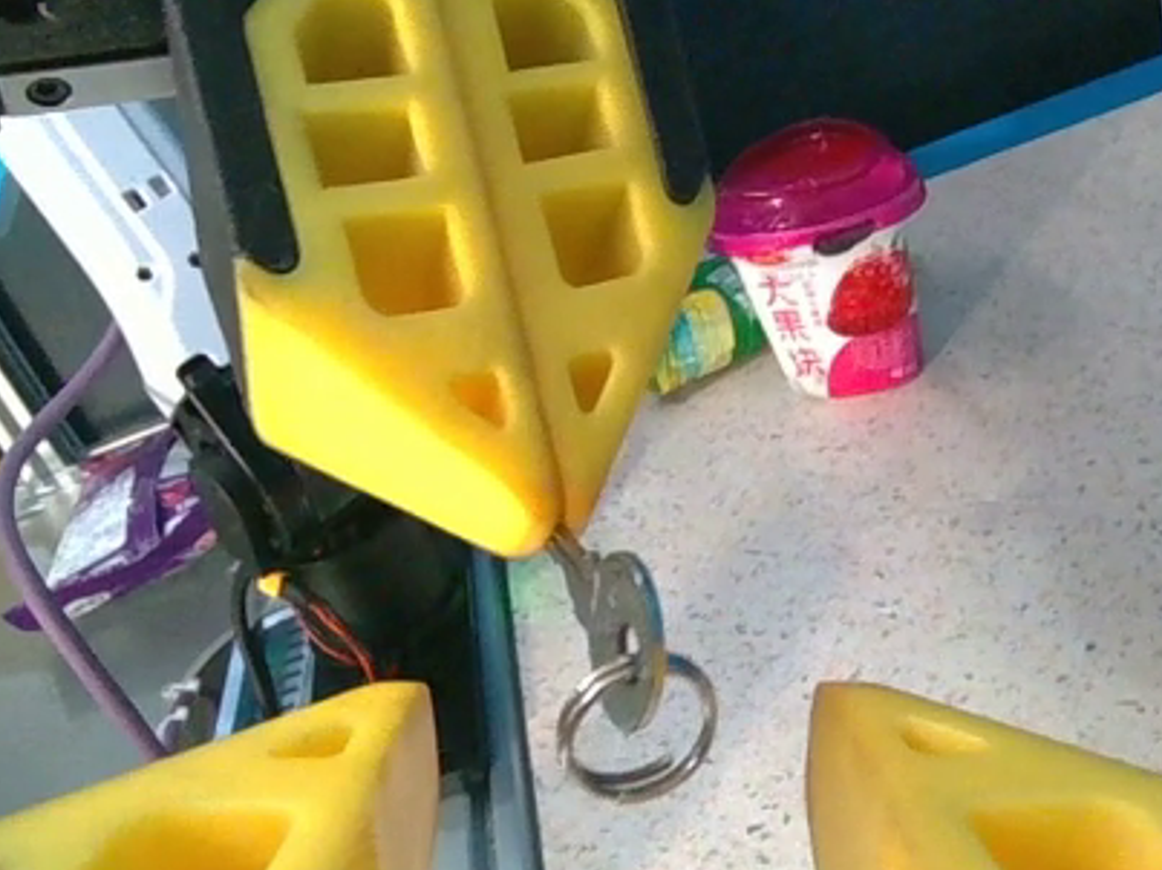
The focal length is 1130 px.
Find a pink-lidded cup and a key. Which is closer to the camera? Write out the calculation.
Pink-lidded cup: at (814, 208), depth ≈ 48.2 cm
Key: at (609, 583), depth ≈ 11.4 cm
Comparison: 11.4 < 48.2
Answer: key
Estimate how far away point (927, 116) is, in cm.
77.7
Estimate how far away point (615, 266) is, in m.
0.124
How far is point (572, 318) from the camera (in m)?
0.115
